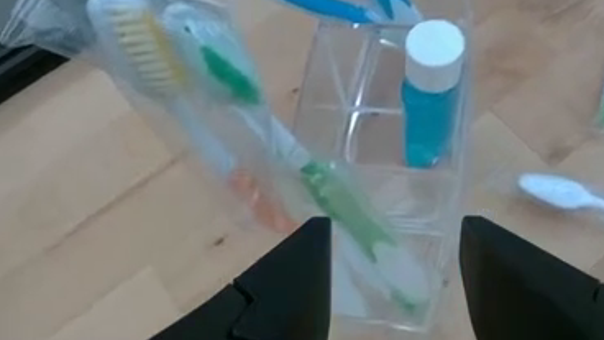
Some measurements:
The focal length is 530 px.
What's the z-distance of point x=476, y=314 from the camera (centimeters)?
About 9.5 cm.

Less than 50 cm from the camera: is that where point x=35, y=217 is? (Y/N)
Y

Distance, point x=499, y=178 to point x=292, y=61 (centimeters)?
It's about 14.1 cm.

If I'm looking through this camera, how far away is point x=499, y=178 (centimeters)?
26.8 cm or so.

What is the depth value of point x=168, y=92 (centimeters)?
Maybe 13.7 cm.

